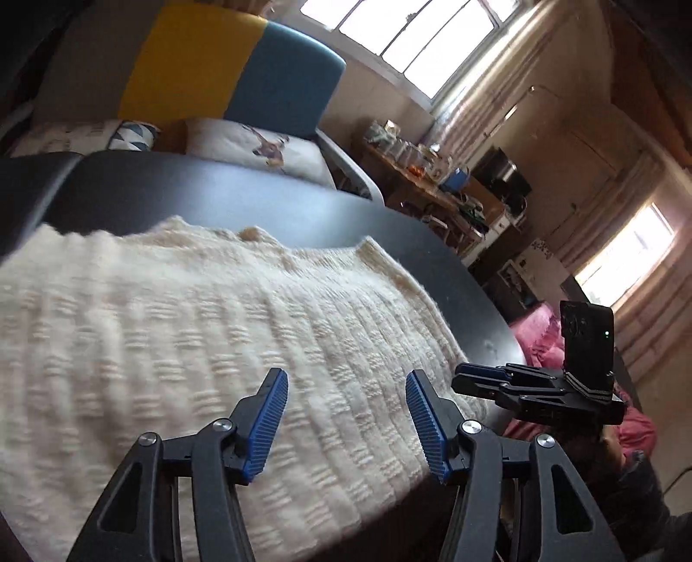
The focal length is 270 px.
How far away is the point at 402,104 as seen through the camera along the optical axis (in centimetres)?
123.6

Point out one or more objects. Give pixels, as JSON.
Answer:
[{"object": "sweater", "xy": [195, 346]}]

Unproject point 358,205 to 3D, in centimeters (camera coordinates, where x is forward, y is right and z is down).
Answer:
(53.5, 2.7, -20.7)

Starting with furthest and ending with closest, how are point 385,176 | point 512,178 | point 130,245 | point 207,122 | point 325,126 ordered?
point 512,178 → point 385,176 → point 325,126 → point 207,122 → point 130,245

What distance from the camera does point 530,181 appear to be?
2198mm

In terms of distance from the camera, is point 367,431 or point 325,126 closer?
point 367,431

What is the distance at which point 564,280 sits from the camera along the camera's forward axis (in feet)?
6.795

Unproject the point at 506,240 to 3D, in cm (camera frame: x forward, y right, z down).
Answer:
(250.7, 179.2, -69.9)

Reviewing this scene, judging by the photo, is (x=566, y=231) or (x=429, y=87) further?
(x=566, y=231)

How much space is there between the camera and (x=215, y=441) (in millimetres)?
68

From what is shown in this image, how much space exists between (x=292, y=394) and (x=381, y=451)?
3.38 inches

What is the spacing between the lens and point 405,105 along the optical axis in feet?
4.089

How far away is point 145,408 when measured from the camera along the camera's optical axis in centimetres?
11.5

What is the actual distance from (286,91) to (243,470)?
1.062 meters

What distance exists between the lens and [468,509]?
0.044m

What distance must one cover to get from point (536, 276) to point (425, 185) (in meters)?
1.938

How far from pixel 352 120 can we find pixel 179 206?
4.351 feet

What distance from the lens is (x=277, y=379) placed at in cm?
11.3
